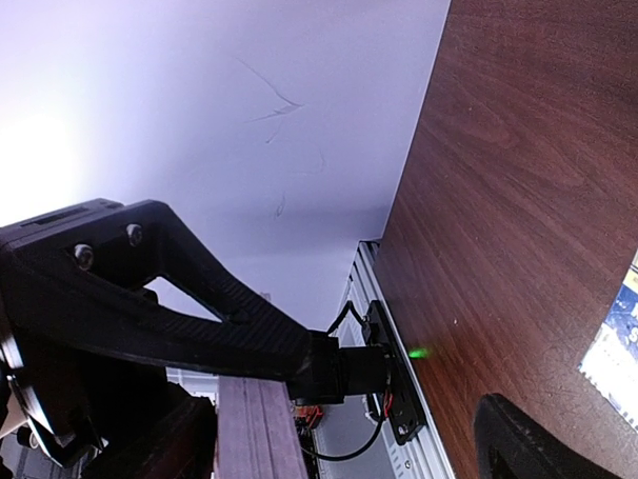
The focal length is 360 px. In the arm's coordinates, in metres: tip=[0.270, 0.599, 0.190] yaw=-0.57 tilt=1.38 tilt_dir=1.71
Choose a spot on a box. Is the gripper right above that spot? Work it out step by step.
Box: at (635, 338)
Where the gripper would land: (628, 367)
Error right in the picture ~ 0.007 m
Error up in the picture ~ 0.014 m
Picture right, in the arm's axes = (cos(yaw), sin(yaw)) = (cos(-0.57), sin(-0.57)) = (0.842, -0.540)
Picture up, in the arm's axes = (-sin(yaw), cos(yaw)) = (0.540, 0.842)
Move = error right * picture right + error up * picture up = 0.007 * (0.842, -0.540) + 0.014 * (0.540, 0.842) = (0.013, 0.008) m
New position = tip + move = (0.270, 0.599) + (0.013, 0.008) = (0.283, 0.607) m
Length of the move = sqrt(0.013**2 + 0.008**2) = 0.015 m
Lined up (within 0.02 m)? 0.015 < 0.02, so yes
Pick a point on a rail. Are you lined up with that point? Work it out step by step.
Rail: at (429, 466)
Where the gripper would land: (628, 367)
Error right in the picture ~ -0.256 m
Error up in the picture ~ -0.092 m
Picture right, in the arm's axes = (cos(yaw), sin(yaw)) = (cos(-0.57), sin(-0.57)) = (0.842, -0.540)
Picture up, in the arm's axes = (-sin(yaw), cos(yaw)) = (0.540, 0.842)
Move = error right * picture right + error up * picture up = -0.256 * (0.842, -0.540) + (-0.092) * (0.540, 0.842) = (-0.265, 0.061) m
New position = tip + move = (0.270, 0.599) + (-0.265, 0.061) = (0.005, 0.660) m
Length of the move = sqrt((-0.265)**2 + 0.061**2) = 0.272 m
Lined up (within 0.02 m)? 0.272 >= 0.02, so no
